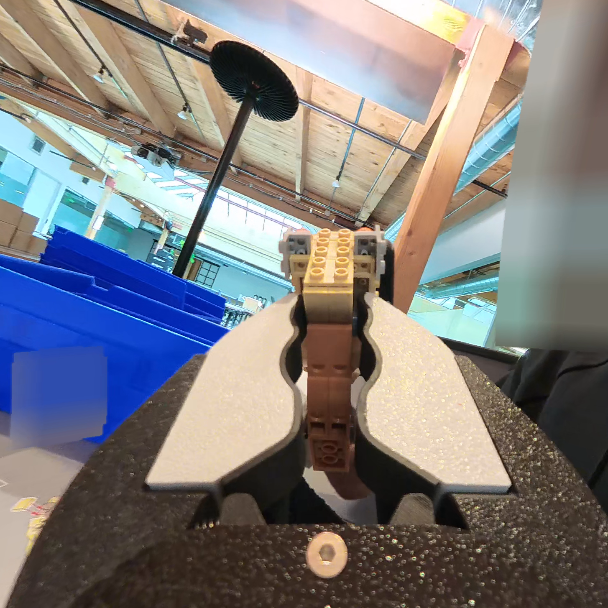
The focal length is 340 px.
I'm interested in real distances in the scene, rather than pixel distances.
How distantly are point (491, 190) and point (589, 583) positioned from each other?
4.022 meters

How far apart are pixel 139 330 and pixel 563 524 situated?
0.268 metres

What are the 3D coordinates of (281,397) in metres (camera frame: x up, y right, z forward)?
(-0.023, -0.005, 0.079)

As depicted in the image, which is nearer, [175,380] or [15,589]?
[15,589]

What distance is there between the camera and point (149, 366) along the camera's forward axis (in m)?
0.262

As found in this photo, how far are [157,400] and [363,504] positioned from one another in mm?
310

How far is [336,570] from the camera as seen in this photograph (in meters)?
0.046

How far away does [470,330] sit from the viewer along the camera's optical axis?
4.111 meters

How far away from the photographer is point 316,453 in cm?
13.2

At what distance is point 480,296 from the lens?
181.94 inches

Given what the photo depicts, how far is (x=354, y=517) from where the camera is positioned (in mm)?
288

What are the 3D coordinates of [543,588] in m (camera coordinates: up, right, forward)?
(-0.039, 0.033, 0.041)

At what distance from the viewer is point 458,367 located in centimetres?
8.5

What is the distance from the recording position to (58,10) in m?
4.535

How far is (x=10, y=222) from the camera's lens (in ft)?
7.886

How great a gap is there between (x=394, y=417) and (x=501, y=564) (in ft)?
0.105

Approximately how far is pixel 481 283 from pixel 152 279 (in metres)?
4.551

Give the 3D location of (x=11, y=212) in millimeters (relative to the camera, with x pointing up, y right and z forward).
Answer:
(564, -1861, 2396)

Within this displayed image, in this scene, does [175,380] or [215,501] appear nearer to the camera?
[215,501]

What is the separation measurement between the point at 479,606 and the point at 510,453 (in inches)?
1.22
